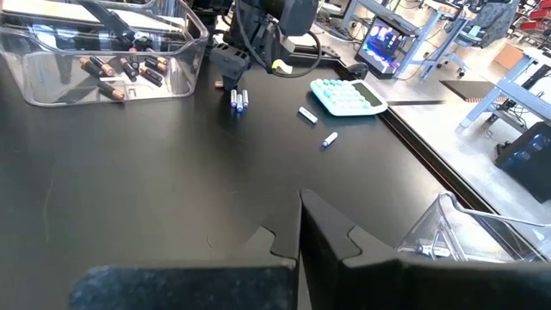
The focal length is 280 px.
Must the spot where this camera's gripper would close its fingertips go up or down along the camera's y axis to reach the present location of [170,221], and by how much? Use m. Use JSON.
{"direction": "down", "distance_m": 0.054}

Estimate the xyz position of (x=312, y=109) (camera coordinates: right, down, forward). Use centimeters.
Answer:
(7.7, -9.3, 56.2)

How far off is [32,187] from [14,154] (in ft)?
0.181

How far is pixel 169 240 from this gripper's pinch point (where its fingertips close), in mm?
232

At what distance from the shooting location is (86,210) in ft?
0.956

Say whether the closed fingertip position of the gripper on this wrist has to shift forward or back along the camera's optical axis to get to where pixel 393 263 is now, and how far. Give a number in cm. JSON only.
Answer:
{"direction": "back", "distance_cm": 6.6}

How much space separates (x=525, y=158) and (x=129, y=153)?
3253mm

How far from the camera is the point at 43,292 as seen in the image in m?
0.233

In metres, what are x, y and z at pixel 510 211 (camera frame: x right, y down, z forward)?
(1.777, 0.415, 2.086)

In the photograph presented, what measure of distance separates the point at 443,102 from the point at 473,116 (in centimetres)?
37.0

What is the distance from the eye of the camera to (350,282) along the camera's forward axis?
0.059m

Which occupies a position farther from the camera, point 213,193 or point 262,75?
point 262,75

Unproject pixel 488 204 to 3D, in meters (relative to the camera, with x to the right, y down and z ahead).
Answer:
(0.369, 0.083, 0.479)

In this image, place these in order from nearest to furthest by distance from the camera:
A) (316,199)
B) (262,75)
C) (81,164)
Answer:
(316,199), (81,164), (262,75)

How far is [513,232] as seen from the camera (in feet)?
1.454

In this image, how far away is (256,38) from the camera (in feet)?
1.455

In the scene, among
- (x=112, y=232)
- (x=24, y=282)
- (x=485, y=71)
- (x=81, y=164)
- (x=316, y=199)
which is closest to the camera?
(x=316, y=199)

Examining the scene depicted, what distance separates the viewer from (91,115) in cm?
38.6

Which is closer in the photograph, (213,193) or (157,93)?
(213,193)

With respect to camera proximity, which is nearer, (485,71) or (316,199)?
(316,199)

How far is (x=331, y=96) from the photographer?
584 mm

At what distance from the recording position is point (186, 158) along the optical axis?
381mm

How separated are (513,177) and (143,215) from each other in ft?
10.553

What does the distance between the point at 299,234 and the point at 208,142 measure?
0.362 m

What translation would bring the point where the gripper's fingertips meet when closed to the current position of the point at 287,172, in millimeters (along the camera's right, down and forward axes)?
(10, 6, 306)

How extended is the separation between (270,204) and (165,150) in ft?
0.524

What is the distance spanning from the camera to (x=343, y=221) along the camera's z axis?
75mm
